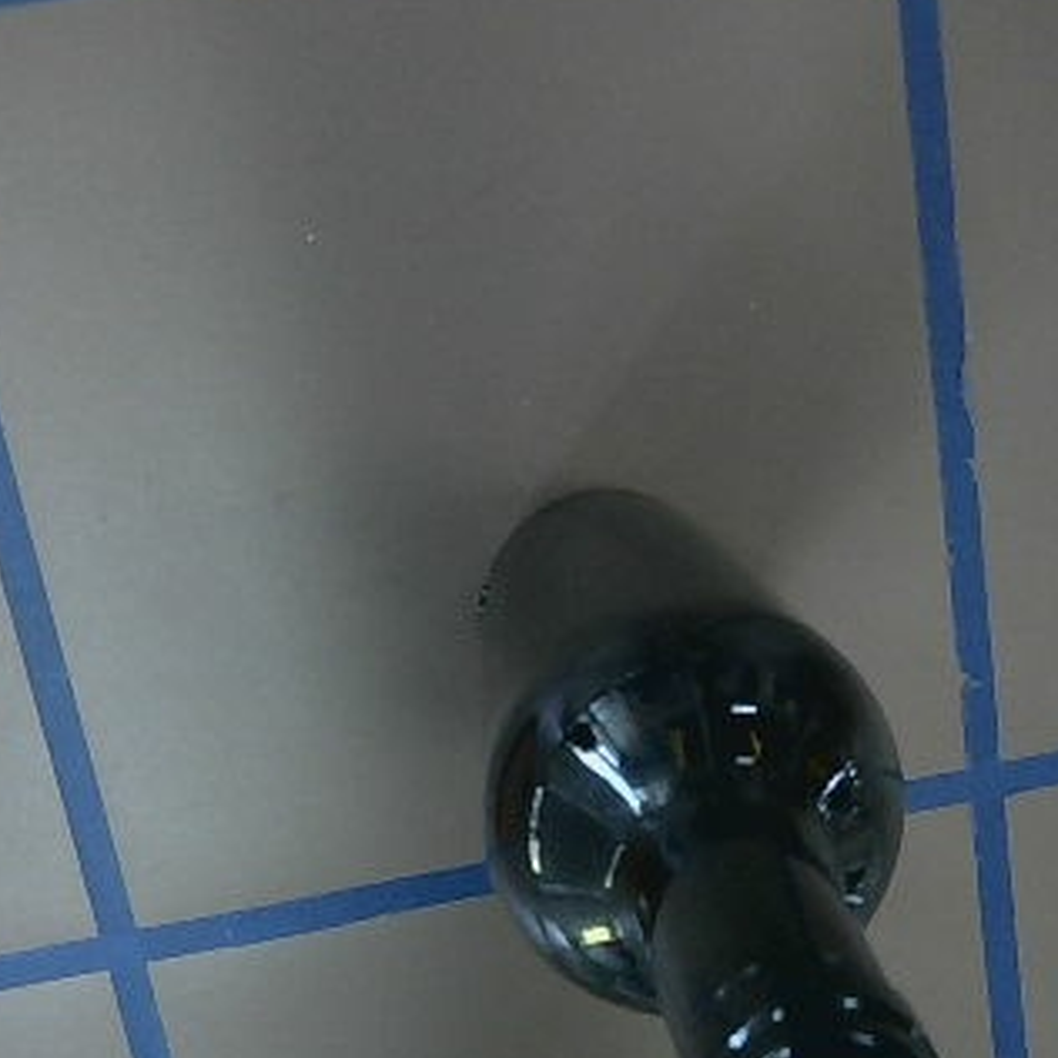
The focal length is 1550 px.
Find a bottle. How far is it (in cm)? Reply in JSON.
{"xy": [698, 775], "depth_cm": 24.4}
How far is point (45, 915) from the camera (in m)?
0.417
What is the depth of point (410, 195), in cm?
37.4
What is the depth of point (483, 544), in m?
0.400
